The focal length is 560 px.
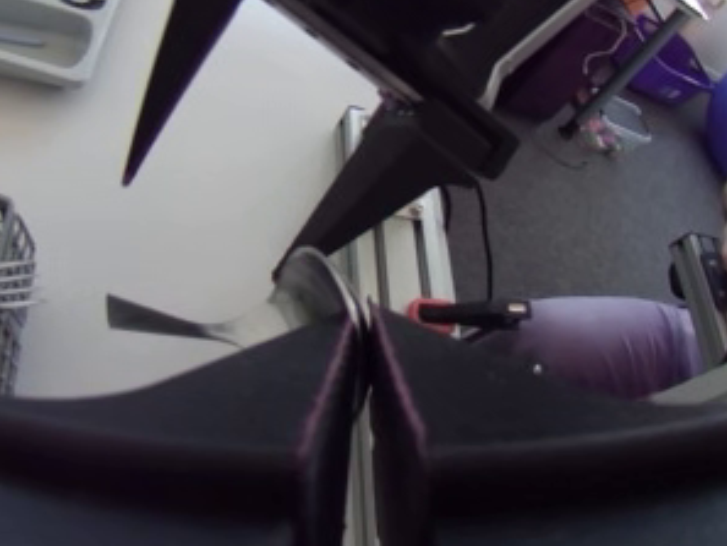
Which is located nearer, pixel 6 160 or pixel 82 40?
pixel 6 160

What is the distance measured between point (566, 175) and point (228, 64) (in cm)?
161.0

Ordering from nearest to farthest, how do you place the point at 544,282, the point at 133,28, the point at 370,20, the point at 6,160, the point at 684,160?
1. the point at 370,20
2. the point at 6,160
3. the point at 133,28
4. the point at 544,282
5. the point at 684,160

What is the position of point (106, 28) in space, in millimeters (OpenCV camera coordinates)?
(-248, -225, 451)

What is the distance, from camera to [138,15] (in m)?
0.511

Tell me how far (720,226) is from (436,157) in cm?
266.0

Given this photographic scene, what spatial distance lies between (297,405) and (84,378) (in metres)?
0.363

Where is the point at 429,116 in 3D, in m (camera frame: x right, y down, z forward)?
(0.024, -0.056, 0.195)

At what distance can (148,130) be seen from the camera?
16.9 cm

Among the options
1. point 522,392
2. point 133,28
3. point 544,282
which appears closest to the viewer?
point 522,392

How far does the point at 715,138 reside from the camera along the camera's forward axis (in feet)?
7.967

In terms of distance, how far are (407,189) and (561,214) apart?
1.712 m

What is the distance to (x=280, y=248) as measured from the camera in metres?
0.474

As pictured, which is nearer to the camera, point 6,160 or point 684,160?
point 6,160

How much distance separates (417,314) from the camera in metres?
0.443

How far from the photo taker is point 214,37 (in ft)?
0.529

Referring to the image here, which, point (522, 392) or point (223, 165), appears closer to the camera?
point (522, 392)

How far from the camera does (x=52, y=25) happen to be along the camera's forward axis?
1.445 feet

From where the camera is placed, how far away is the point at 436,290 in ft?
1.560

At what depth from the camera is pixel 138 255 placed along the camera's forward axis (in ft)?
1.363

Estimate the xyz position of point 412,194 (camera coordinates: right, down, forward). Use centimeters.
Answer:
(1.8, -2.8, 19.7)

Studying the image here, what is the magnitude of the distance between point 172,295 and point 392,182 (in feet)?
0.909

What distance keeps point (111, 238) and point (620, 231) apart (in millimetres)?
1861
